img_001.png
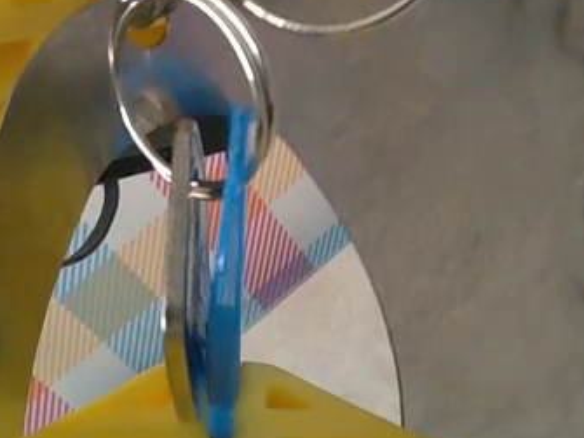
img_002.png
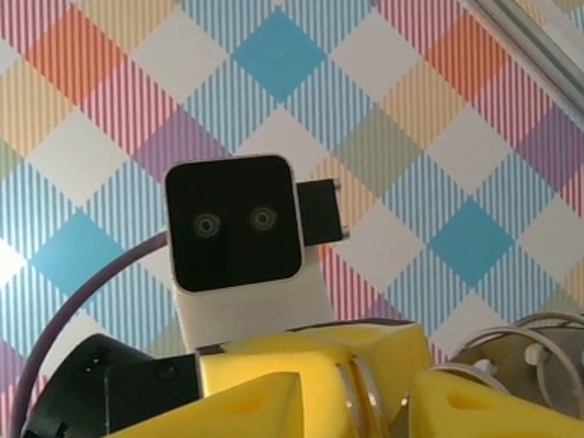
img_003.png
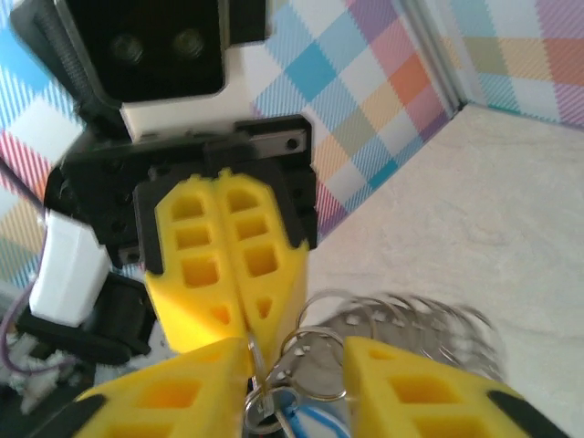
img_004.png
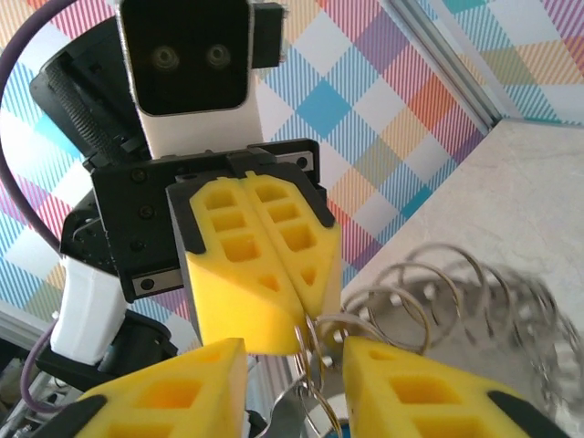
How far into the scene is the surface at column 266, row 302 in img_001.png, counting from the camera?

91.1 centimetres.

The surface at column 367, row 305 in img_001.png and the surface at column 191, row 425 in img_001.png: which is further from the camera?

The surface at column 367, row 305 in img_001.png.

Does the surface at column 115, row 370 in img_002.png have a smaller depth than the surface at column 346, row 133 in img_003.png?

Yes.

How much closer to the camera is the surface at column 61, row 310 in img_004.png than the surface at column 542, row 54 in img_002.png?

40.4 centimetres.

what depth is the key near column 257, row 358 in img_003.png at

9.5 centimetres.

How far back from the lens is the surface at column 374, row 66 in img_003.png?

77.4 centimetres.

